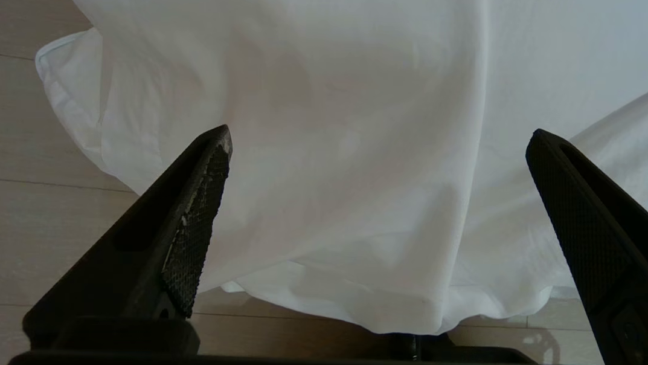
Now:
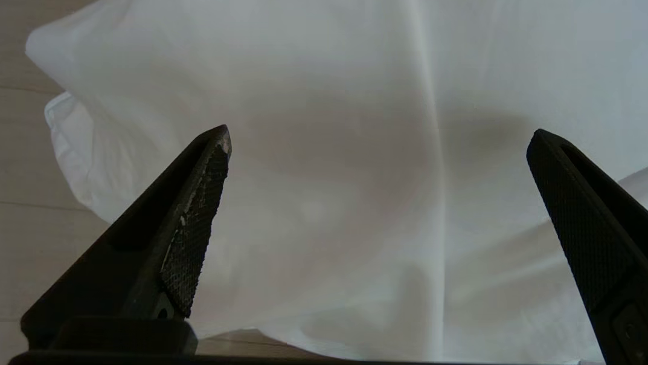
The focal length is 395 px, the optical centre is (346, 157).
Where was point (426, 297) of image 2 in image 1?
[448, 220]
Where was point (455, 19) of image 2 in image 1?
out of view
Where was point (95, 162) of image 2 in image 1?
[109, 105]
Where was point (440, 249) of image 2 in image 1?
[471, 171]
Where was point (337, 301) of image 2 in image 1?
[365, 229]
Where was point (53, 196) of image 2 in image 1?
[4, 166]
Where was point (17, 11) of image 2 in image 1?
out of view
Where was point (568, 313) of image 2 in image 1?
hidden
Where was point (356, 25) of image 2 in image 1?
out of view
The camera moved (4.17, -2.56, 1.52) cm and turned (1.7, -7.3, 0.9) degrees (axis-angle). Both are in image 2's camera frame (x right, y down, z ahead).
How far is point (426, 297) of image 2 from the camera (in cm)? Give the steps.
Match in image 1: (448, 220)
Lens distortion: small
Without the rotation = (448, 220) rotated by (-1.7, 7.3, -0.9) degrees = (506, 233)
Parallax in x = 506 − 426 = 80 px
Pixels from centre = 506 − 346 = 160 px
Depth = (focal length × move right − pixels from centre × move ahead) / parallax = (395 × 4.17 − 160 × 1.52) / 80 = (1647.15 − 243.2) / 80 = 1403.95 / 80 = 17.5 cm
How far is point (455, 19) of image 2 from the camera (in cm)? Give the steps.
Match in image 1: out of view, so can't triangulate
Depth by eye ≈ 10.9 cm
